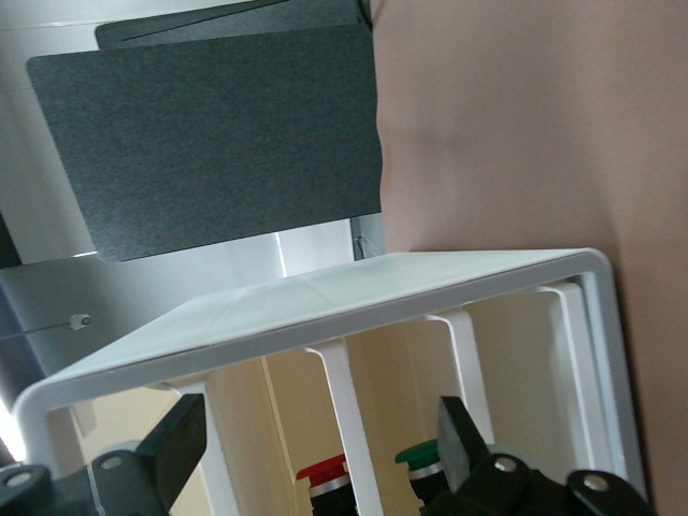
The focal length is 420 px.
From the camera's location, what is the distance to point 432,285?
208 mm

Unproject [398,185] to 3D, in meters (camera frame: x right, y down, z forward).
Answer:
(0.068, -0.103, 0.556)

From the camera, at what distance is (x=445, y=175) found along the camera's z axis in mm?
409

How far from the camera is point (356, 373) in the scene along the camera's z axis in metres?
0.209

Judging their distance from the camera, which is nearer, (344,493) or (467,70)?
(344,493)

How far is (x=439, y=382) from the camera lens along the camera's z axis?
0.248m

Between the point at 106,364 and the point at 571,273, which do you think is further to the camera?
the point at 571,273

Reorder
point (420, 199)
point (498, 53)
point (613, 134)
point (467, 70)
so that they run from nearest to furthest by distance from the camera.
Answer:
point (613, 134) → point (498, 53) → point (467, 70) → point (420, 199)

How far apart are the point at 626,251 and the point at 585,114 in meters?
0.076

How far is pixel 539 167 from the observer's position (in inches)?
10.61

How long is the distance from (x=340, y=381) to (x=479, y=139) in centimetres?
23.2

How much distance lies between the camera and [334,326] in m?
0.195

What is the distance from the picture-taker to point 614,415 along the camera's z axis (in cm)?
22.8

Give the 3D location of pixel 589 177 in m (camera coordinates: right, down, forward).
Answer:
(0.134, -0.047, 0.229)

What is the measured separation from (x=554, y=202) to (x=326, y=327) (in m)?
0.170

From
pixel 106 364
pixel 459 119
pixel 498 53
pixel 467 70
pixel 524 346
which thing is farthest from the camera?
pixel 459 119

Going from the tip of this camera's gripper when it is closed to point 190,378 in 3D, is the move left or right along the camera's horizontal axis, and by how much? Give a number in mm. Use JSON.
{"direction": "left", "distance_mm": 62}

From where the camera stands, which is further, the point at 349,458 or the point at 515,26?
the point at 515,26

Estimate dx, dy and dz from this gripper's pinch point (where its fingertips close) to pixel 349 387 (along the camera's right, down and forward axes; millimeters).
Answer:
(12, -2, 37)

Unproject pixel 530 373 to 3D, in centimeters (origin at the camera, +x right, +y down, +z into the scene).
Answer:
(11.6, 7.0, 26.3)

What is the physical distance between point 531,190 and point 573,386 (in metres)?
0.128

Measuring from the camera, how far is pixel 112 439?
21.4 centimetres

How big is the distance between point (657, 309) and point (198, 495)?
25.4 centimetres

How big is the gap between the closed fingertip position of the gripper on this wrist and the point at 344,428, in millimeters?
43

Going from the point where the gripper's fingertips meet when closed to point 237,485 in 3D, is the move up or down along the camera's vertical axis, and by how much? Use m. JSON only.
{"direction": "down", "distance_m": 0.051}

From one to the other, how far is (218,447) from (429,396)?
5.32 inches

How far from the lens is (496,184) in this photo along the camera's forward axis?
1.061ft
